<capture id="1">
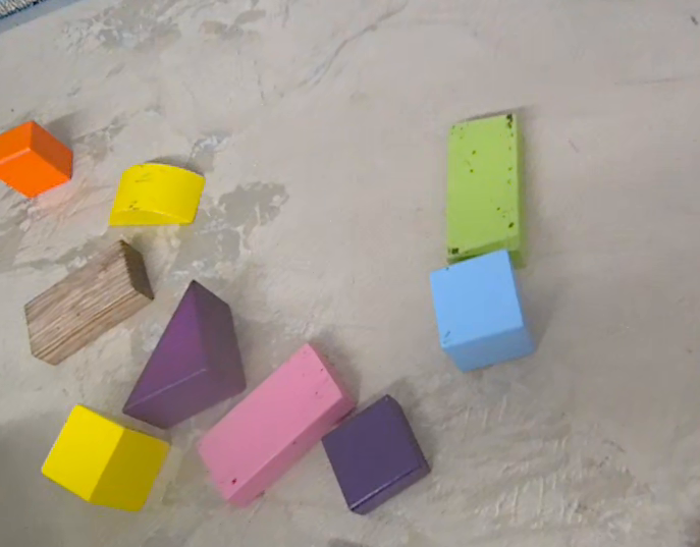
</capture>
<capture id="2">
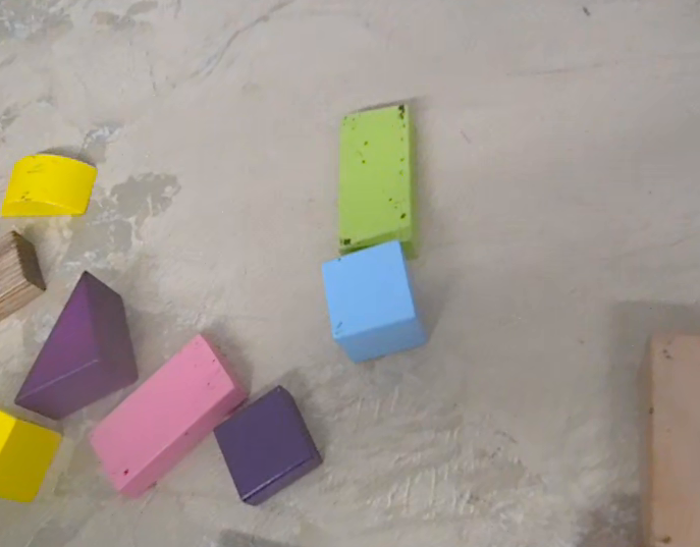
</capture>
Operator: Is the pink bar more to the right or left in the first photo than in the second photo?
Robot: right
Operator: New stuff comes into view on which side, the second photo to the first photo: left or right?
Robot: left
